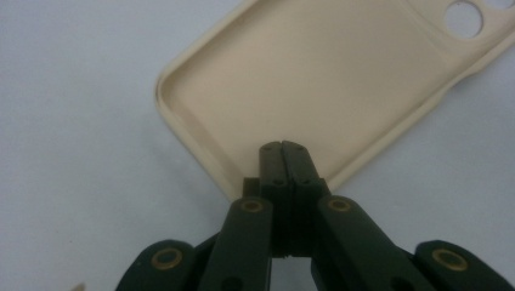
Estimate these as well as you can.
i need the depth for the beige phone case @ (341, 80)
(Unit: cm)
Looks like 11.7 centimetres.

